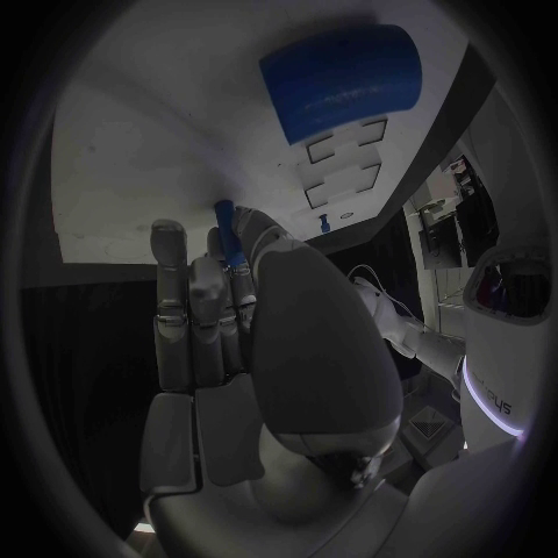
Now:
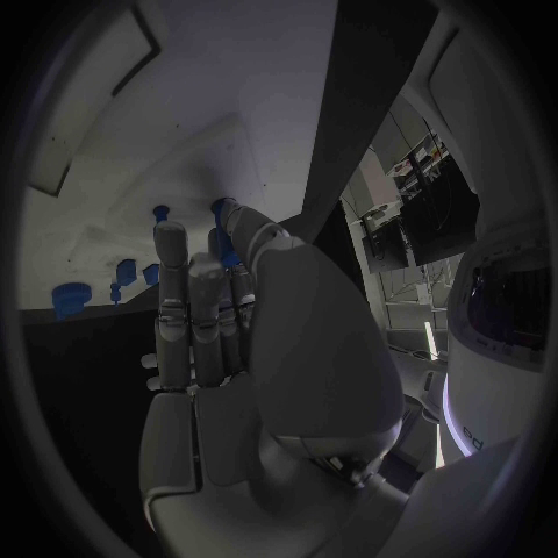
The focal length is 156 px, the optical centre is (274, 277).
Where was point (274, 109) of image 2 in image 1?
[382, 182]
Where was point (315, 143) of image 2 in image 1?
[394, 189]
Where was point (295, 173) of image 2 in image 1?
[381, 200]
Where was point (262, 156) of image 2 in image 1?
[370, 195]
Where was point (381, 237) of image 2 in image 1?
[438, 233]
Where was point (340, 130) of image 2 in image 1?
[406, 182]
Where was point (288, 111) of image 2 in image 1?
[387, 182]
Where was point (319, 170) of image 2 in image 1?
[393, 197]
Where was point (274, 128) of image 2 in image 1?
[380, 187]
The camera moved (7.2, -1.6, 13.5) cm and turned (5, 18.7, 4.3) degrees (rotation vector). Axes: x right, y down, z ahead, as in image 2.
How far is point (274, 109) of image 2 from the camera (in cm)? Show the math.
Match in image 1: (382, 182)
Lens distortion: too large to triangulate
Depth ≈ 6.7 cm
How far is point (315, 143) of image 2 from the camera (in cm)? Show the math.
Match in image 1: (394, 189)
Lens distortion: too large to triangulate
Depth ≈ 10.2 cm
